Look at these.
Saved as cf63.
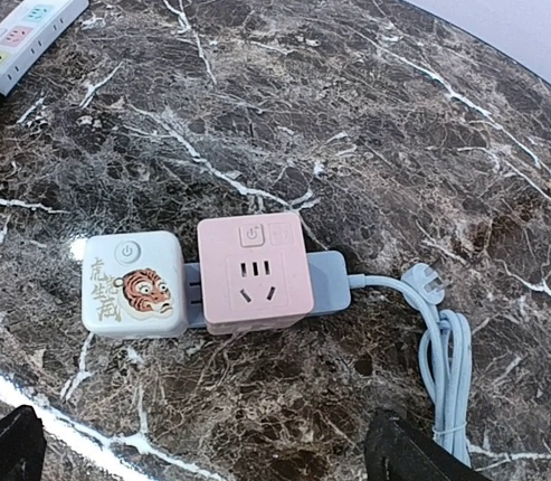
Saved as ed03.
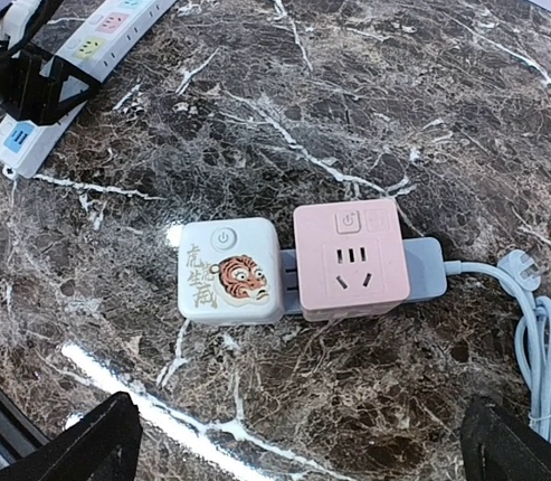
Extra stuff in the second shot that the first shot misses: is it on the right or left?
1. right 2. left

2. left

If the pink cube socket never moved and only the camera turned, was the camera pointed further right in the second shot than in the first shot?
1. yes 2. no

2. no

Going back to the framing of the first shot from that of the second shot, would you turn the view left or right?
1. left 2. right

2. right

